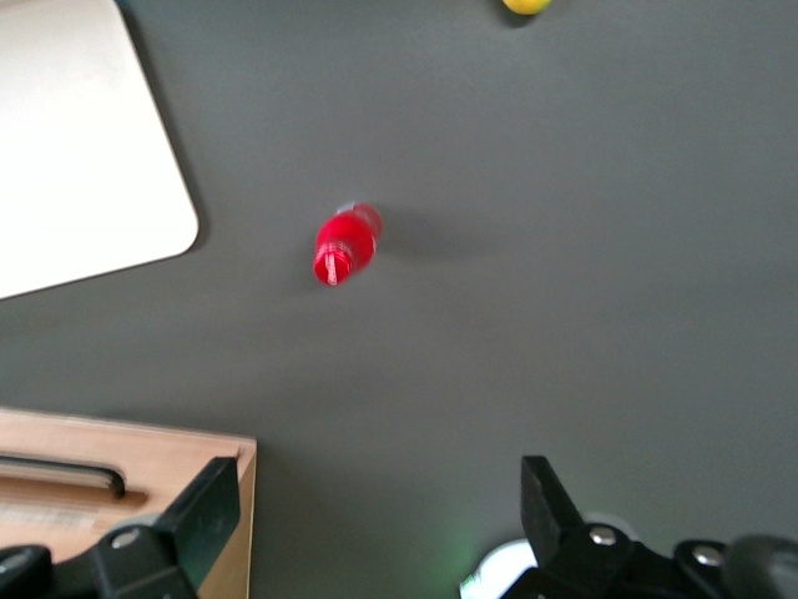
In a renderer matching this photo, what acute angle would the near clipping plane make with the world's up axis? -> 73°
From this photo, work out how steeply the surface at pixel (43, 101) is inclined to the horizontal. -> 1°
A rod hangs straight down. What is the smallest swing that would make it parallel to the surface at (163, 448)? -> 0°
